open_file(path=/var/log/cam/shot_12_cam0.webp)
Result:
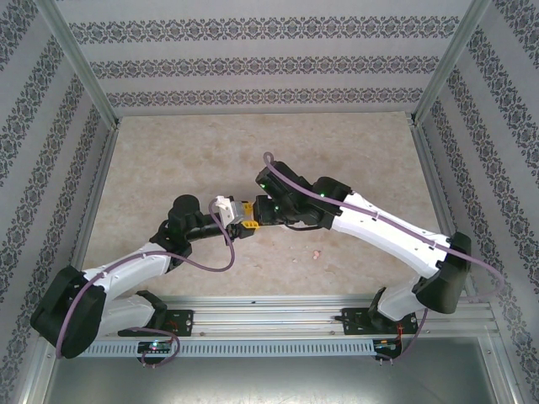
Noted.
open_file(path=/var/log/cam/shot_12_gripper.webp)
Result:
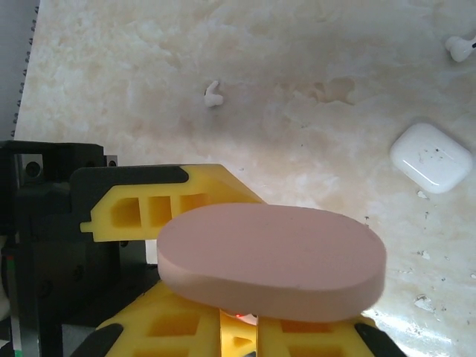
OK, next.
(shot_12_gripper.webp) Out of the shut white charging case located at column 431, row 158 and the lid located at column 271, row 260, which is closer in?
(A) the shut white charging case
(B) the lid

(B) the lid

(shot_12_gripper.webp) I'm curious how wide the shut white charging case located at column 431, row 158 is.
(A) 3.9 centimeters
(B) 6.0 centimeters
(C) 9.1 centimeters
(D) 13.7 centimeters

(B) 6.0 centimeters

